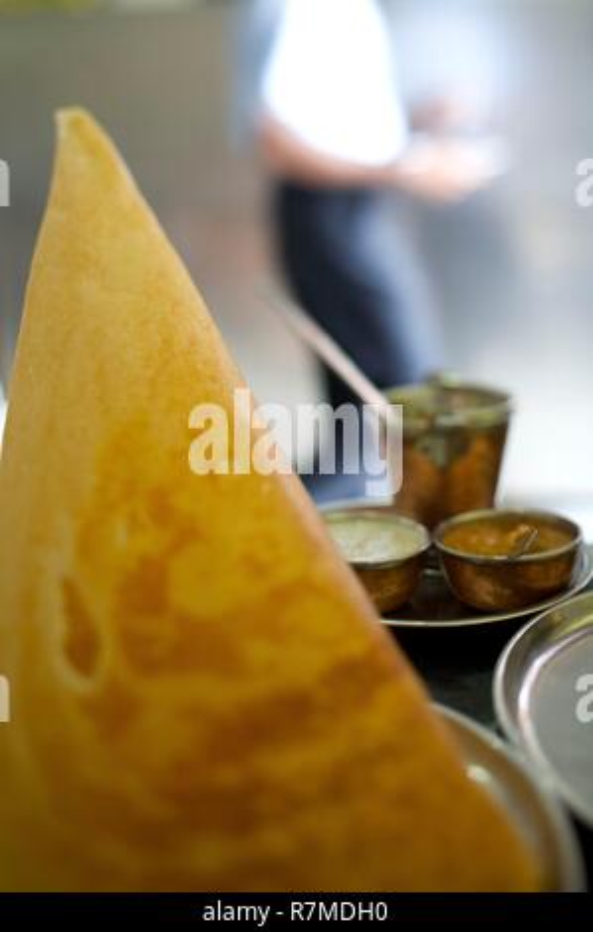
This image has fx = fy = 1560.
- Can u tell how long the small metal bowl at (508, 570) is
- 7.6 centimeters.
- What's the range from the camera to the metal container with lid?
- 96.3 centimeters.
- In the real world, how long is the metal container with lid?
- 9.2 centimeters.
- How far away from the viewer does the metal bowl of white chutney at (381, 550) sit?
- 89.9 centimeters.
